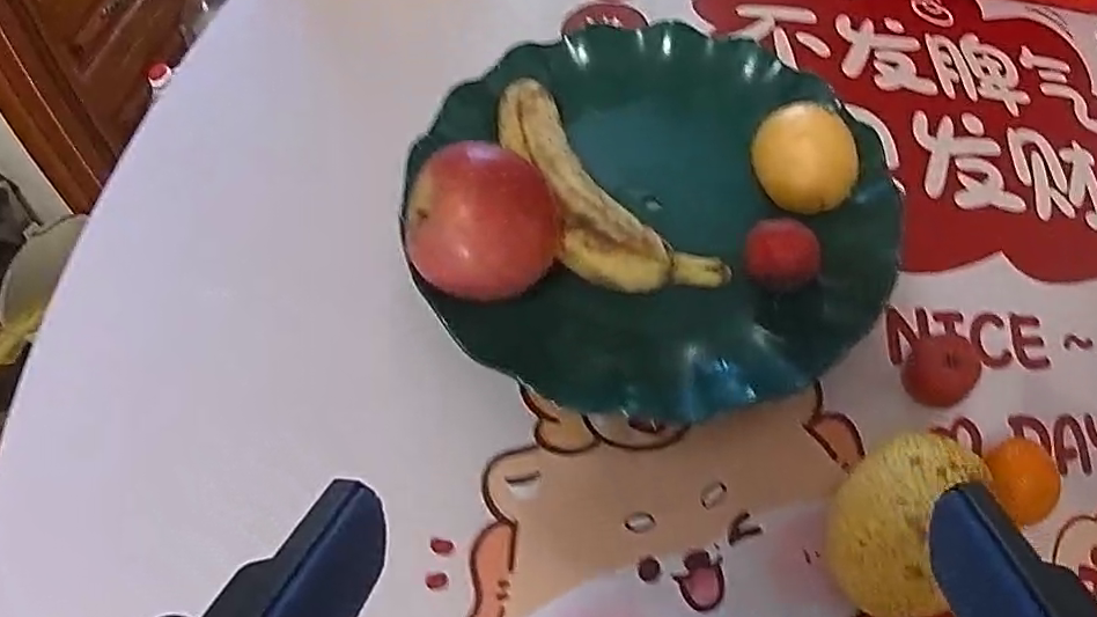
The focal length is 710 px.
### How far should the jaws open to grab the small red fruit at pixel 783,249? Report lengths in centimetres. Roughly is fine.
3

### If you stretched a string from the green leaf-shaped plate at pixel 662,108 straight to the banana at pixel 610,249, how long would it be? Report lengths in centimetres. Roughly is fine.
12

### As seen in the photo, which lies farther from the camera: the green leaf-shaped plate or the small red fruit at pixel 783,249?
green leaf-shaped plate

